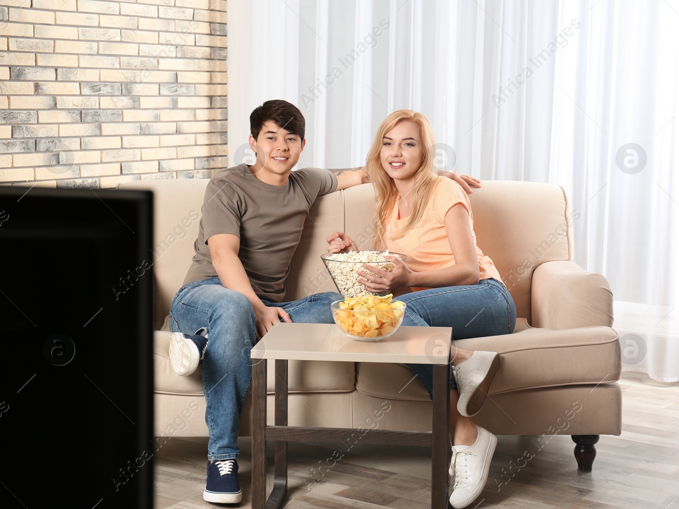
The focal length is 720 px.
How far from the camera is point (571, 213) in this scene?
313cm

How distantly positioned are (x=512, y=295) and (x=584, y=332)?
526 millimetres

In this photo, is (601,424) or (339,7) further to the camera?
(339,7)

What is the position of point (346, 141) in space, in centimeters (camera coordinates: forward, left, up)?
(366, -4, 57)

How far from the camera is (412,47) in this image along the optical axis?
3374 mm

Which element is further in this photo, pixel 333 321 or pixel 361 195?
pixel 361 195

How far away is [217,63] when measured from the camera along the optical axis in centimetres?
390

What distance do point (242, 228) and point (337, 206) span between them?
0.38m

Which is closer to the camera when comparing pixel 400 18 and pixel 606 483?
pixel 606 483

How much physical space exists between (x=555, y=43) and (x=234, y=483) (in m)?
2.26

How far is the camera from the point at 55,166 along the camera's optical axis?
3.09 m

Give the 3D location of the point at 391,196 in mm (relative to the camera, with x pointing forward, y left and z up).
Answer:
(2395, -175, 193)

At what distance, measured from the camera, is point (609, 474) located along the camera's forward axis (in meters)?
2.10

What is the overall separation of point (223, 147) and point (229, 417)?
2.34 m

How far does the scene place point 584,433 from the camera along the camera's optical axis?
2016 millimetres

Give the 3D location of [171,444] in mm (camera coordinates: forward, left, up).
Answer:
(2366, 553, -627)

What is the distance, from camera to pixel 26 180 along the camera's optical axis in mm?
3031

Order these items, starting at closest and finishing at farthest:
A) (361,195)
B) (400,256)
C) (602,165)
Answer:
(400,256) < (361,195) < (602,165)

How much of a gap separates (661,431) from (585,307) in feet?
2.20

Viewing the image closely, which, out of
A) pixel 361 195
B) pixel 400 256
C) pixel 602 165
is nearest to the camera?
pixel 400 256

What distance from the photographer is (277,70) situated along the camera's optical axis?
150 inches

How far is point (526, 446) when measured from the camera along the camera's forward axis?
233 cm

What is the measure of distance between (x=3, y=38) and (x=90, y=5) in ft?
1.50
